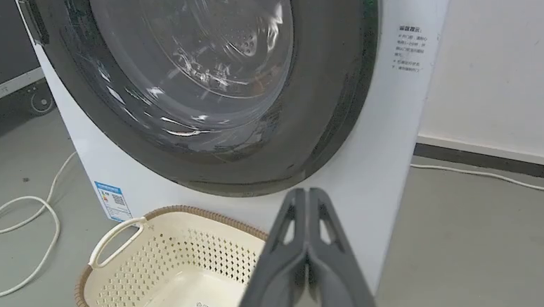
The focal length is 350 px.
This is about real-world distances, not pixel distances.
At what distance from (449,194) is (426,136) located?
190mm

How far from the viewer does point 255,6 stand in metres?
0.441

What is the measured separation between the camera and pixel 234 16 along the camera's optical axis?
462mm

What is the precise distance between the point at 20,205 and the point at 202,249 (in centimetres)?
56.3

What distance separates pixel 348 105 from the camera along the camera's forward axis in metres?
0.368

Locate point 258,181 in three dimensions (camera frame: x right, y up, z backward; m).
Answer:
(-0.019, -0.040, -0.488)

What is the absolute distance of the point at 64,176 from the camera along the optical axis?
1009 millimetres

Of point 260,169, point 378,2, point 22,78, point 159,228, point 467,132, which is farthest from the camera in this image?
point 22,78

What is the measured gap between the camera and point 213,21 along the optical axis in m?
0.479

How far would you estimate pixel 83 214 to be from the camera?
86.9 cm

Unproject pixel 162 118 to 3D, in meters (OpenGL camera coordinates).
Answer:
(-0.167, 0.053, -0.548)

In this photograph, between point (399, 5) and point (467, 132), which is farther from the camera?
point (467, 132)

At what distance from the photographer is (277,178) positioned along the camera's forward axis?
1.539 ft

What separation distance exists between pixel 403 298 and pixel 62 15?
72.7cm

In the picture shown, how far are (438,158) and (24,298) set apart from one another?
105.3 cm

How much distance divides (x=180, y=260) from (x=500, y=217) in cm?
75.1

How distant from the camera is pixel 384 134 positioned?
1.389ft

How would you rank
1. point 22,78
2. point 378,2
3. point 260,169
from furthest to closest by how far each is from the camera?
point 22,78 > point 260,169 > point 378,2

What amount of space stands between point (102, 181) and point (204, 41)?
400 millimetres

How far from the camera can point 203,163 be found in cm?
51.4

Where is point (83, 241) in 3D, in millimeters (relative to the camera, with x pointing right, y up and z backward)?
(-425, -200, -790)

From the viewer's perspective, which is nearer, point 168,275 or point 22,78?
point 168,275

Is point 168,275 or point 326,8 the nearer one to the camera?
point 326,8
